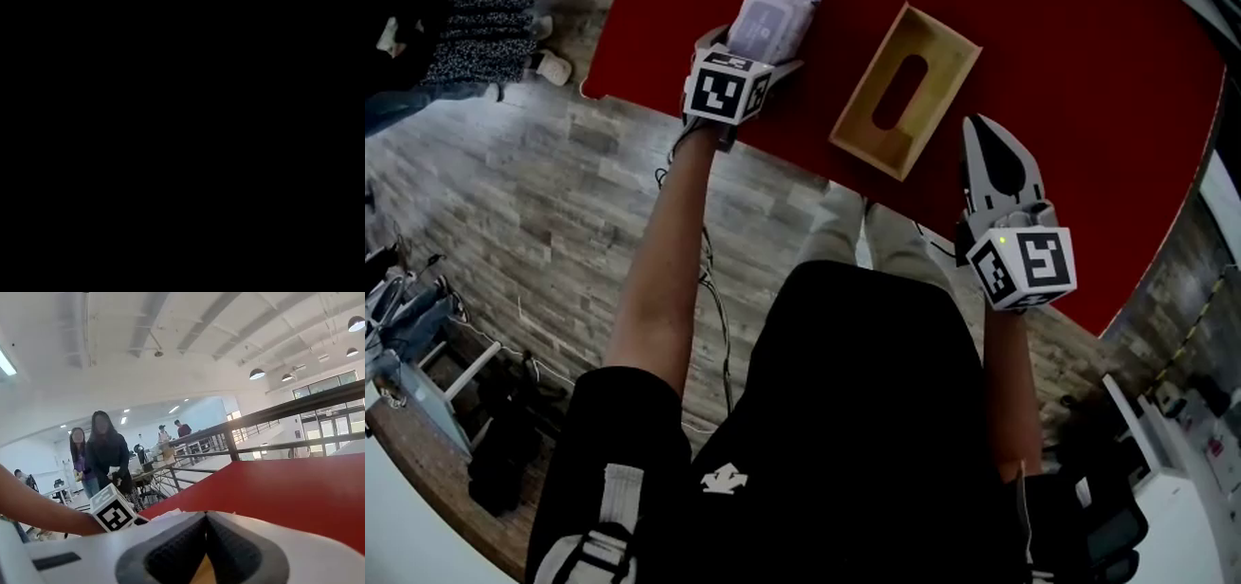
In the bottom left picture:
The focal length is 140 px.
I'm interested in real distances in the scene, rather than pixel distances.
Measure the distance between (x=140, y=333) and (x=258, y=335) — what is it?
384.9 centimetres

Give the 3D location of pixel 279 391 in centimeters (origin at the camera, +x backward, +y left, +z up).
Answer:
(-579.3, -466.2, 230.0)

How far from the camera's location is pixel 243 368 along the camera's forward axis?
5.946 m

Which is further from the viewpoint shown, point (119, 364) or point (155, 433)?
point (155, 433)

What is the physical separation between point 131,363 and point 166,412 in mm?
2006

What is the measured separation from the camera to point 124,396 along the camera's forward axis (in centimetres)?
379.3

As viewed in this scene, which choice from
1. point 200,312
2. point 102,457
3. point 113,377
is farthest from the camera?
point 113,377

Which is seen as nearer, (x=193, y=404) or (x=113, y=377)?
(x=113, y=377)

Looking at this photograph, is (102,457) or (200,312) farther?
(200,312)

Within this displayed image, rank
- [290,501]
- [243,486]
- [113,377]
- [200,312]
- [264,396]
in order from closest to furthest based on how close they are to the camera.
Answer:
[290,501], [243,486], [200,312], [113,377], [264,396]

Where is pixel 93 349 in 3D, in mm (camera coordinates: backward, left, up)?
(-2688, 2005, 1917)

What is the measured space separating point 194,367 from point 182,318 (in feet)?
6.180

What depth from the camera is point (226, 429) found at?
105.4 centimetres

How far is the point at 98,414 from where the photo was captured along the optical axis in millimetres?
1499

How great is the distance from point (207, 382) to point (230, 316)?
2.343 metres

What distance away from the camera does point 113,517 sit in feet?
0.820

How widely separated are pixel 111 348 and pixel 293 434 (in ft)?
27.004

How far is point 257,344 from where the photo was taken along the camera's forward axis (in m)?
4.553

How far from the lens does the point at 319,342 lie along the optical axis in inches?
138.46

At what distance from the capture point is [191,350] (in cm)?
439.7

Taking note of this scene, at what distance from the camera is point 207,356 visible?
5085 millimetres

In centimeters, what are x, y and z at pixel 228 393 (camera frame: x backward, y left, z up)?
(-541.6, -183.2, 183.6)

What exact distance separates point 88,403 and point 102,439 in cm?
255.9
